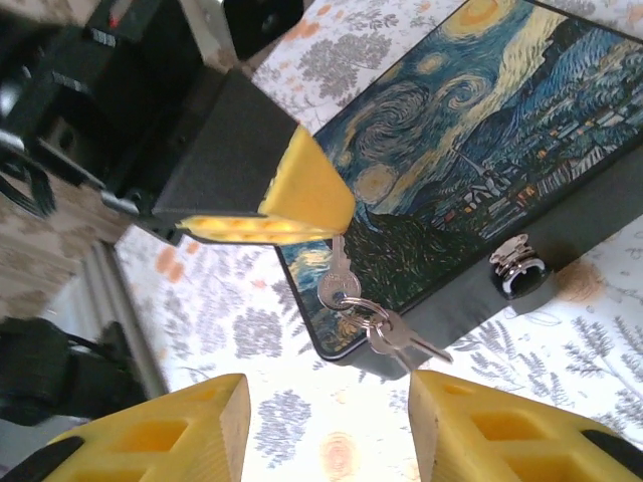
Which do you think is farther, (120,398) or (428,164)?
(120,398)

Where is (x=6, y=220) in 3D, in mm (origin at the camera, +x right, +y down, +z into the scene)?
(-487, -31, 593)

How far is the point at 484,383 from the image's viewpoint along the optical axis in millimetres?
254

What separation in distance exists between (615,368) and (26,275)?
78.6 centimetres

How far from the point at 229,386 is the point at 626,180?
22.3 centimetres

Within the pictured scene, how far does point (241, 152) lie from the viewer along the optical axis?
5.22 inches

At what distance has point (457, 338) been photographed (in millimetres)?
274

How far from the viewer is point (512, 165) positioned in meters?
0.214

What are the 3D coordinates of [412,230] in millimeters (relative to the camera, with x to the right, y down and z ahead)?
(52, -6, 232)

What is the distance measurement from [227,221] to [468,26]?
24.7 cm

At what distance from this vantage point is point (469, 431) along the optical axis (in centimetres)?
6.4

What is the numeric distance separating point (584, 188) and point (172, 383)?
1.349ft

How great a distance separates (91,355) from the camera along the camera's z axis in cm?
43.4

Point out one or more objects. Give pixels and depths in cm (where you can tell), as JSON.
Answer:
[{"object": "starry-night lid", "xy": [473, 171], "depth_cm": 22.6}, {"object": "shiny round fitting", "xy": [517, 265], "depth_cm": 21.7}, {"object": "small silver key", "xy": [335, 273]}]

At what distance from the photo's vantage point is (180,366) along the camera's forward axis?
0.424 meters

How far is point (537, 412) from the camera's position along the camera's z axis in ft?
0.226

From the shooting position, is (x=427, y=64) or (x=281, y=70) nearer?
(x=427, y=64)

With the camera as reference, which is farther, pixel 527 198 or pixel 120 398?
pixel 120 398
